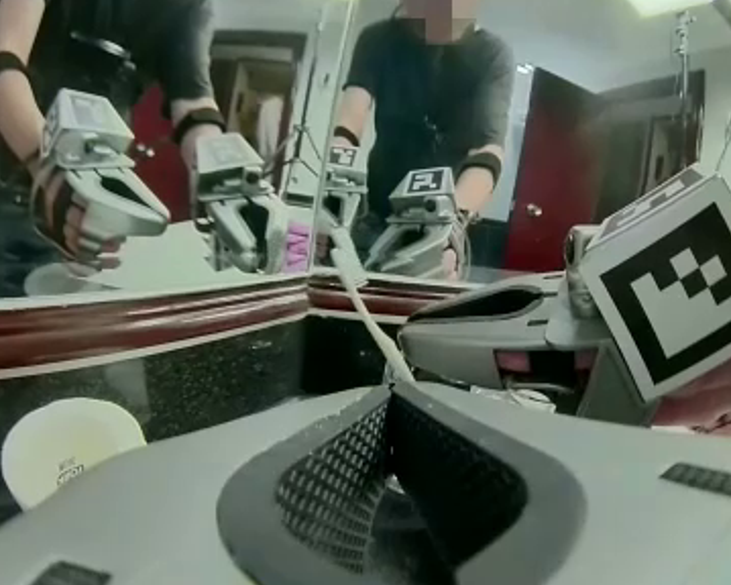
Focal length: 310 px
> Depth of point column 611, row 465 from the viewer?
About 52 millimeters.
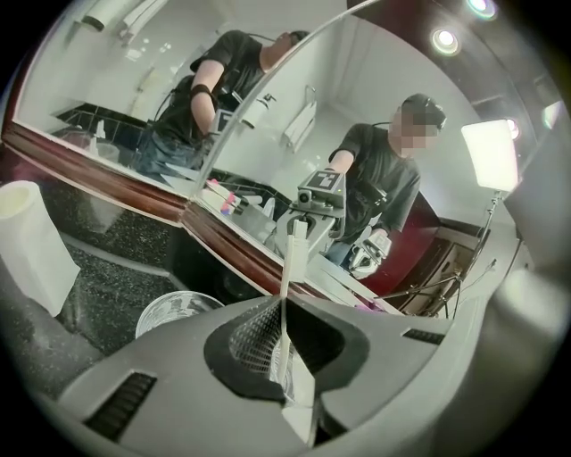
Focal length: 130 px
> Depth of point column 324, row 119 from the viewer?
About 1309 millimeters.
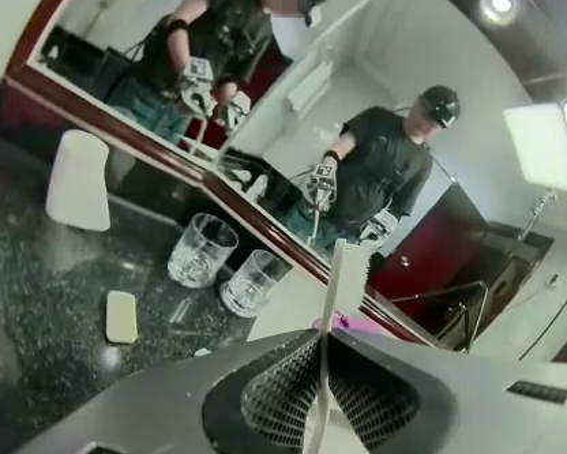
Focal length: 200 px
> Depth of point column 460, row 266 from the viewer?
About 1591 millimeters.
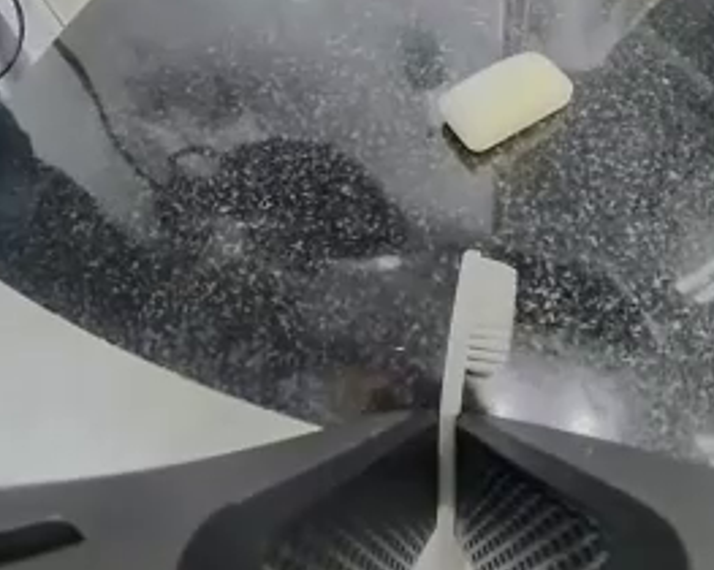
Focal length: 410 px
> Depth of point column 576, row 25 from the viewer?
About 167 millimeters.
